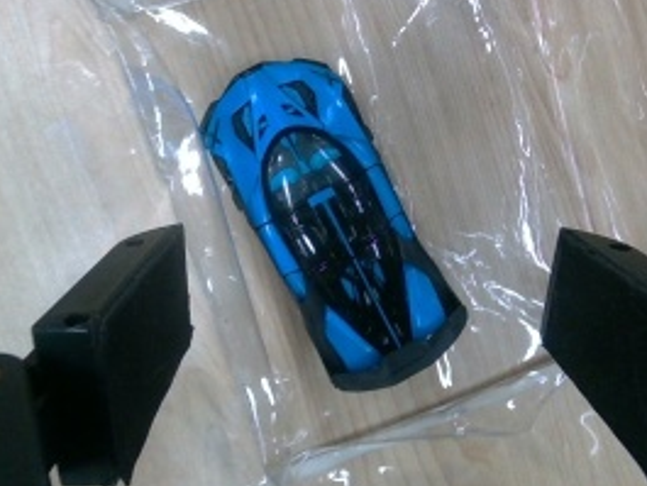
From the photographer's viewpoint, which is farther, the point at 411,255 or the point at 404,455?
the point at 404,455

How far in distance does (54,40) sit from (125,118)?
0.146 ft

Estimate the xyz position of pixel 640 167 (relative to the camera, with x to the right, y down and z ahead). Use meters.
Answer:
(0.165, -0.040, 0.278)

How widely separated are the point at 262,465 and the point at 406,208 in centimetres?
14.9

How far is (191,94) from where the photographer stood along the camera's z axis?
0.792ft

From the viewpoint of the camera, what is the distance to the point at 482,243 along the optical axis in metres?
0.27

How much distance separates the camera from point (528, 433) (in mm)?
290

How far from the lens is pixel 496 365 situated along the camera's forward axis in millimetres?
282

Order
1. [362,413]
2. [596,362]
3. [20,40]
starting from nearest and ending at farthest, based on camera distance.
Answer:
[596,362], [20,40], [362,413]

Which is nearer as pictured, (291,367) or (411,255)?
(411,255)

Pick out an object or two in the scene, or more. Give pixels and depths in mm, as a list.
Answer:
- blue toy car (330,213): 230 mm

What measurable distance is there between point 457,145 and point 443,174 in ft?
0.05

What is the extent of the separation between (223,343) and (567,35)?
228 mm

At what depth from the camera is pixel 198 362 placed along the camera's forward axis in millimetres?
259

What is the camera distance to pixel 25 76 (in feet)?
0.75

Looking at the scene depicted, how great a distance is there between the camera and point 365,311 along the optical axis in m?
0.23

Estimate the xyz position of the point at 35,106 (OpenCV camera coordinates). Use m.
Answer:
(-0.128, -0.061, 0.232)

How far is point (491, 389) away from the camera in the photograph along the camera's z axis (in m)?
0.28
